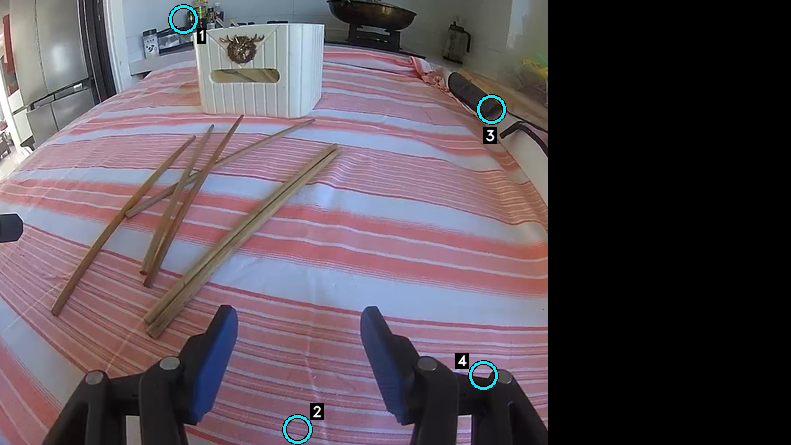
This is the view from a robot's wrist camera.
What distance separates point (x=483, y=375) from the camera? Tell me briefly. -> 9.2 cm from the camera.
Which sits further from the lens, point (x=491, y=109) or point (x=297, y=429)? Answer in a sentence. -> The more distant is point (x=491, y=109).
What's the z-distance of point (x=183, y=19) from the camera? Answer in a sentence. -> It's about 96.6 cm away.
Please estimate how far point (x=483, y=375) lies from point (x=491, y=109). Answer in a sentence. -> That's roughly 39.0 cm.
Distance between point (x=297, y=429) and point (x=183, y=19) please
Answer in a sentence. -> It's about 144.1 cm.
